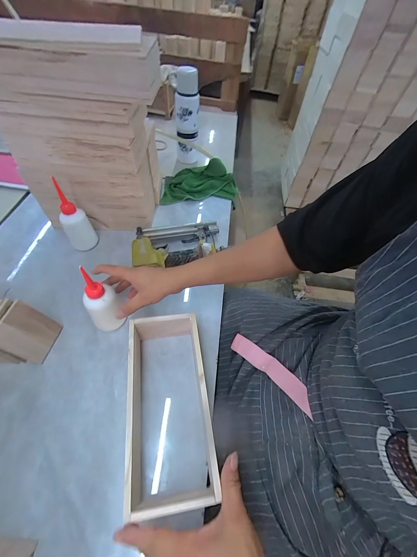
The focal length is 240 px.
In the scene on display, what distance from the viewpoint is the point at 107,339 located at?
45.6cm

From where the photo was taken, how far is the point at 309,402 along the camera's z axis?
0.345 metres

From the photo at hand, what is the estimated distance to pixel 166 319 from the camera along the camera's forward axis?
1.368 ft

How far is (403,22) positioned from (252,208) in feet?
3.977

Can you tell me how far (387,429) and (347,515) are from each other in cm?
15.4

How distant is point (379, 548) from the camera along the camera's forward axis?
0.946 ft

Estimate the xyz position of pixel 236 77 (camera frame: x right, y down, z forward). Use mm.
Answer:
(128, -929, 1091)

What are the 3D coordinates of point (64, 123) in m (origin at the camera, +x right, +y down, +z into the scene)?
(-0.265, -0.284, 0.435)

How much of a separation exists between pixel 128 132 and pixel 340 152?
1.357 m

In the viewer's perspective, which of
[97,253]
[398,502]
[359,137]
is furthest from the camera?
[359,137]

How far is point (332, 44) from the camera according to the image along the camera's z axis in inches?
46.32

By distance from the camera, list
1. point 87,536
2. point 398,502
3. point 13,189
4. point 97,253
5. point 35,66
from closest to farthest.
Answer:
point 398,502
point 87,536
point 35,66
point 97,253
point 13,189

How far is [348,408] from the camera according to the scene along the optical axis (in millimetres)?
258

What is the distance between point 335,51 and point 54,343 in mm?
1738

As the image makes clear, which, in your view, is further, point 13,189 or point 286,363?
point 13,189

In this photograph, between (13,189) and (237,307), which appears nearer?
(237,307)

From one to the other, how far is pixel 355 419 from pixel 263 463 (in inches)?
6.57

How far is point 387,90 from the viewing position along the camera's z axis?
3.565ft

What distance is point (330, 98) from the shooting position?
112.8 cm

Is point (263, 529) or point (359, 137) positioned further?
point (359, 137)

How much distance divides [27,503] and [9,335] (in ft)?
0.763

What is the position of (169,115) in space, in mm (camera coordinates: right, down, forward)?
(-175, -735, 1066)

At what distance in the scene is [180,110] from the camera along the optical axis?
72.5cm
